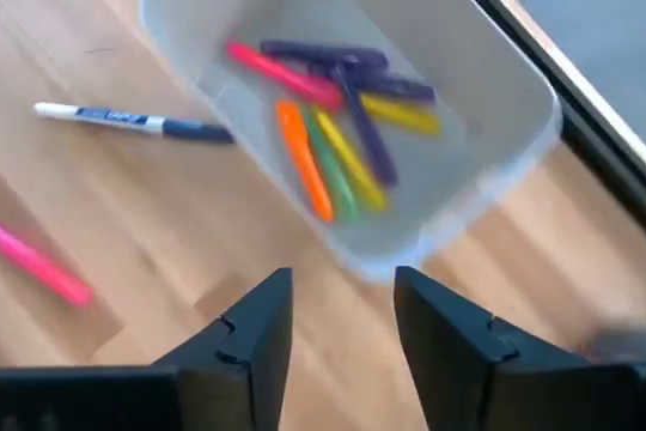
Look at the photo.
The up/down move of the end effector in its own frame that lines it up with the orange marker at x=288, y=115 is 27 mm up.
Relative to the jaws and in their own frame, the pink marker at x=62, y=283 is 176 mm to the left, 76 mm down and 128 mm forward.
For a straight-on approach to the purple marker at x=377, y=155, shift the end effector 33 mm to the right and 3 mm up.
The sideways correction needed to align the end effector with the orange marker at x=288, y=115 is 26 mm to the left.
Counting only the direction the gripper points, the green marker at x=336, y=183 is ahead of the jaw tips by 155 mm.
